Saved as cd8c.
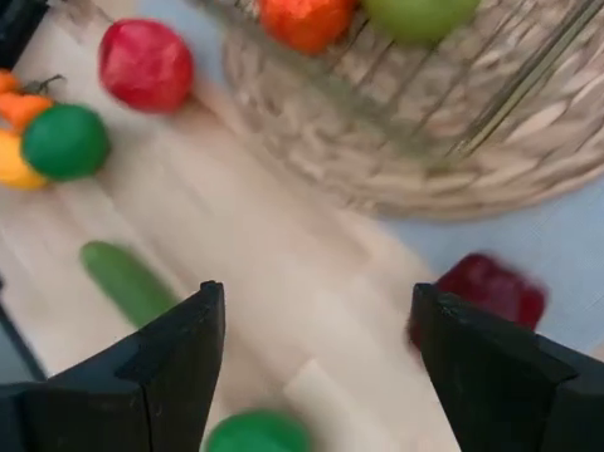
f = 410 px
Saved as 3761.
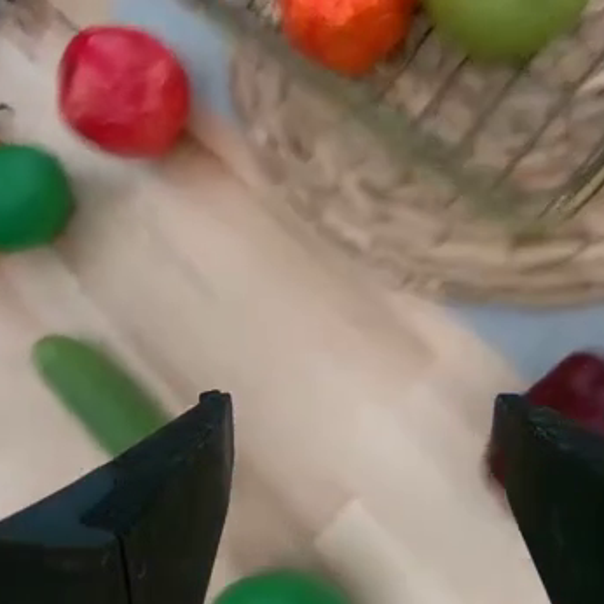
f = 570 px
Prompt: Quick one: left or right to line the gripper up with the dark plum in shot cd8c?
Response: Right.

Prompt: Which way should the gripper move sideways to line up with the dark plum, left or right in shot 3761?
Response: Right.

